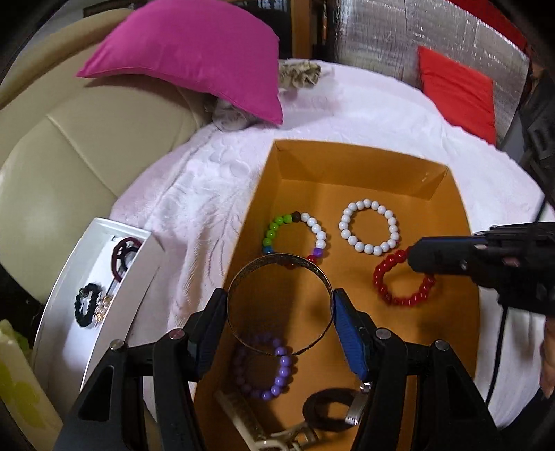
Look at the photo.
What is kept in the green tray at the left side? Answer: The tray at the left is white, not green, and it holds a few dark bracelets.
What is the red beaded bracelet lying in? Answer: The orange-brown tray.
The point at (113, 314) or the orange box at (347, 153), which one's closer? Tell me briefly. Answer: Closer: the point at (113, 314)
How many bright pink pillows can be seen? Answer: There is one bright pink pillow.
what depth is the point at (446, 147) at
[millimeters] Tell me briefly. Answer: About 342 mm.
